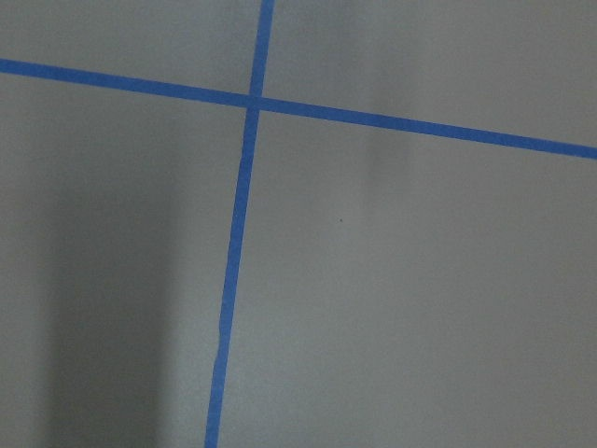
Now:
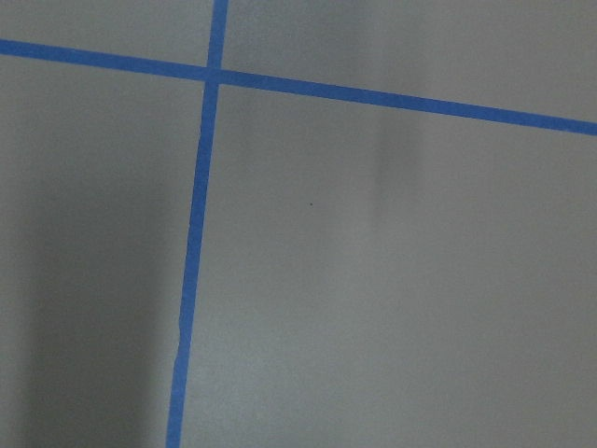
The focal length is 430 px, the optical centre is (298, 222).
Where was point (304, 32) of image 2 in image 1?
[336, 64]
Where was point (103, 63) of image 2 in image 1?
[155, 91]
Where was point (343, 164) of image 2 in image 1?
[370, 184]
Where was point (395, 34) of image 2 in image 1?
[418, 66]
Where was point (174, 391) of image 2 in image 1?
[213, 389]
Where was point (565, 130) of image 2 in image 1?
[571, 155]
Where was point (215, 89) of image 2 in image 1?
[256, 114]
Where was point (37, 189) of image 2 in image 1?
[94, 203]
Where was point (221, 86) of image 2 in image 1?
[262, 111]
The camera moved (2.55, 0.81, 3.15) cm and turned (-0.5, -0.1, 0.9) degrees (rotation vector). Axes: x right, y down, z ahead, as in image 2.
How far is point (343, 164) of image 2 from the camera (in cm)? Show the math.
In image 1: (370, 184)
Lens distortion: small
Without the rotation = (370, 184) rotated by (0.5, 0.1, -0.9) degrees = (370, 179)
Shift in x = 370 - 343 = 27 px
Pixels from centre = 370 - 298 = 72 px
Depth = (focal length * move right - pixels from centre * move ahead) / shift = (430 * 2.55 - 72 * 3.15) / 27 = (1096.5 - 226.8) / 27 = 869.7 / 27 = 32.2 cm
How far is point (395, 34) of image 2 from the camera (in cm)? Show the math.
In image 1: (418, 66)
Lens distortion: small
Without the rotation = (418, 66) rotated by (0.5, 0.1, -0.9) degrees = (417, 60)
Shift in y = 60 - 34 = 26 px
Pixels from centre = 60 - 222 = -162 px
Depth = (focal length * move down - pixels from centre * move ahead) / shift = (430 * 0.81 - (-162) * 3.15) / 26 = (348.3 - (-510.3)) / 26 = 858.6 / 26 = 33.0 cm
